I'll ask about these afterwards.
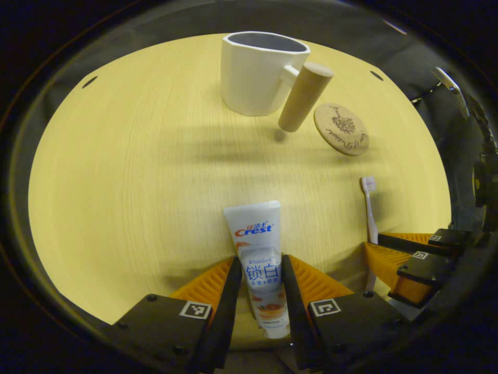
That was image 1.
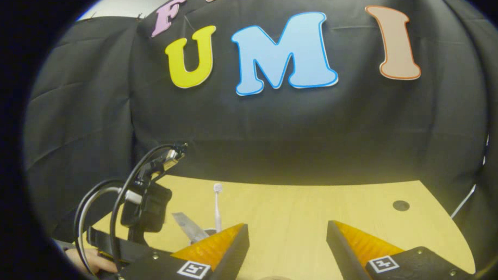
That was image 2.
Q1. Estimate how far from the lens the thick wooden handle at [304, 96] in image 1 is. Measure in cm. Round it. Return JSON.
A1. {"result_cm": 10}

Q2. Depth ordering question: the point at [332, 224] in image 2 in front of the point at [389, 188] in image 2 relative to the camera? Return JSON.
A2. {"result": true}

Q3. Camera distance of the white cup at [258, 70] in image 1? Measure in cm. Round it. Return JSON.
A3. {"result_cm": 10}

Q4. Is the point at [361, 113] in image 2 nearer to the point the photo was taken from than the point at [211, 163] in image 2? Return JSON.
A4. {"result": true}

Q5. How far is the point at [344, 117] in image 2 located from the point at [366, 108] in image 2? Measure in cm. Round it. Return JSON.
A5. {"result_cm": 7}

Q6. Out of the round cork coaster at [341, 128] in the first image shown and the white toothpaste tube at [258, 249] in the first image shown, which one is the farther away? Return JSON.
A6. {"result": "round cork coaster"}

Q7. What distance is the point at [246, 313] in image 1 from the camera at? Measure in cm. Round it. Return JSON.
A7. {"result_cm": 12}

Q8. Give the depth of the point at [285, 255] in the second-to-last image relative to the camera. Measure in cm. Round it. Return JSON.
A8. {"result_cm": 13}

